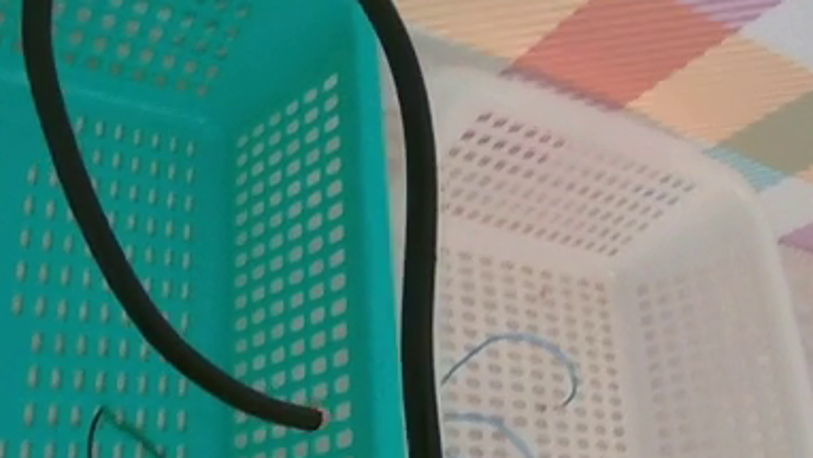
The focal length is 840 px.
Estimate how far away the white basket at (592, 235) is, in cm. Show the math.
Real span ~ 16.6 cm
Edges: (518, 434), (804, 371)
Span in pixels = sqrt((804 - 518)**2 + (434 - 371)**2) = 293 px
Distance = focal length * real span / span in pixels = 840 * 16.6 / 293 = 47.6 cm
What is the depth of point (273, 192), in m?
0.39
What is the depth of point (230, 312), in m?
0.39
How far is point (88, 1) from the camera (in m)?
0.36
